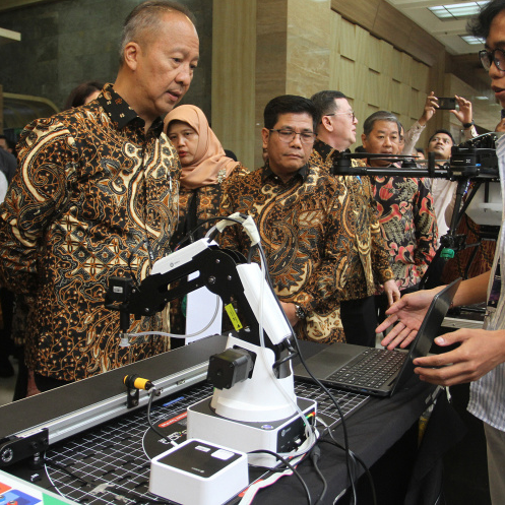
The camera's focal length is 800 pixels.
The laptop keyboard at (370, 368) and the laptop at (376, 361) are 6 cm apart.
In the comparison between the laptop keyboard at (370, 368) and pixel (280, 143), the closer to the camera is the laptop keyboard at (370, 368).
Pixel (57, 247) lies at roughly 160 cm from the camera.
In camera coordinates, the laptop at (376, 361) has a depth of 158 cm.
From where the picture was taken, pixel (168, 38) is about 167 cm away.
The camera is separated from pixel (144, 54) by 168 cm.
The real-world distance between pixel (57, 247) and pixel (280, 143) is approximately 84 cm.
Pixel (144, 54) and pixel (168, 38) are 6 cm apart.
